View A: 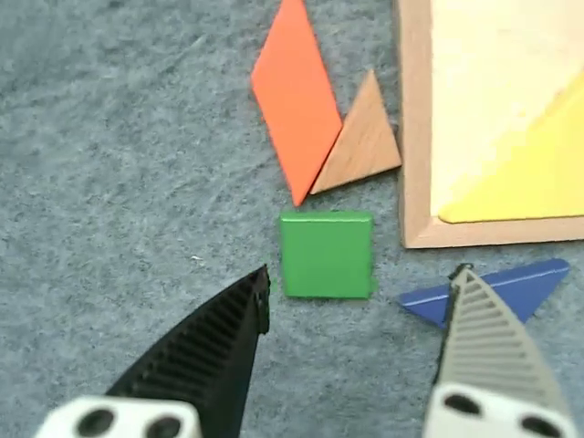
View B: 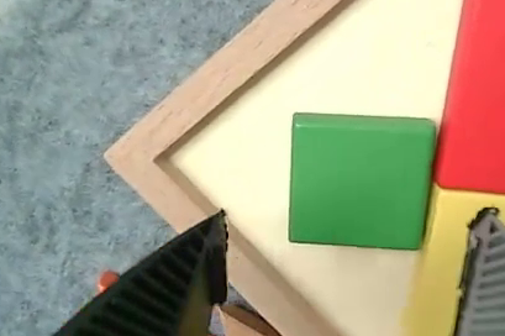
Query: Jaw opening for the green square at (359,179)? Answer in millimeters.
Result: 36 mm
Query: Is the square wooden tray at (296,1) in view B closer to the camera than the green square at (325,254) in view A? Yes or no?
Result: Yes
